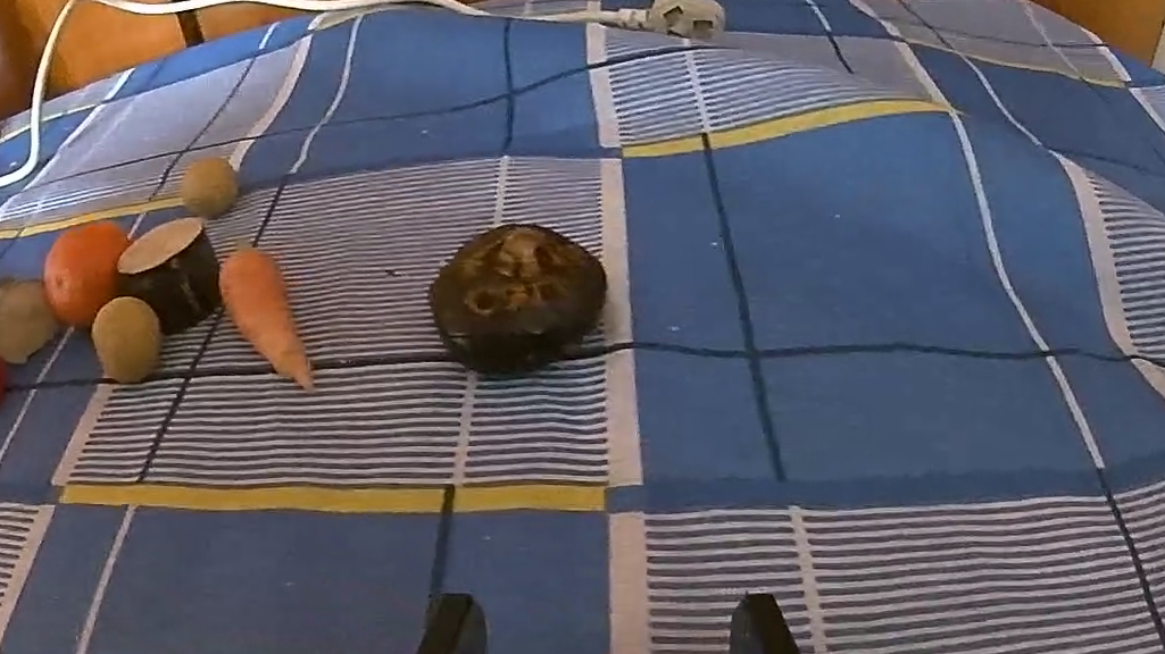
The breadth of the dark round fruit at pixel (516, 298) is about 4.7 cm.
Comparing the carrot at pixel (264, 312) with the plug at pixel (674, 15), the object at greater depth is the plug.
